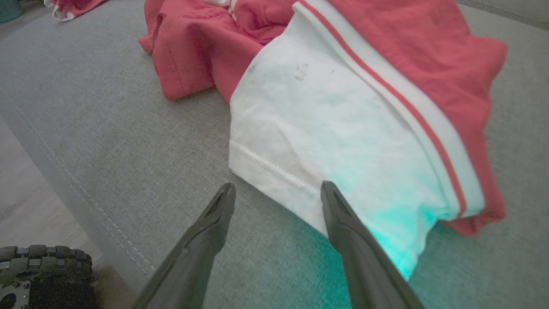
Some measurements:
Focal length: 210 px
Am I right that point (467, 12) is closer to the camera than point (454, 56), or not? Format: JSON
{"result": false}

Depth estimate for the garment at (343, 128), please. (Unit: centimeters) Format: JSON
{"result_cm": 11.4}

Camera-to-point (271, 163) range in centimeters? Format: JSON
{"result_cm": 12.3}

please estimate depth for point (394, 34)
(Unit: centimeters) Format: JSON
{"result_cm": 12.2}

Has point (81, 101) got more than 30 centimeters of space between it and the camera? Format: JSON
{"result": false}

Depth of point (255, 189) from the viewer in centimeters? Format: JSON
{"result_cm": 13.4}

What's the range from the camera to point (294, 49) in centimeters? Format: JSON
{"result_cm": 13.1}

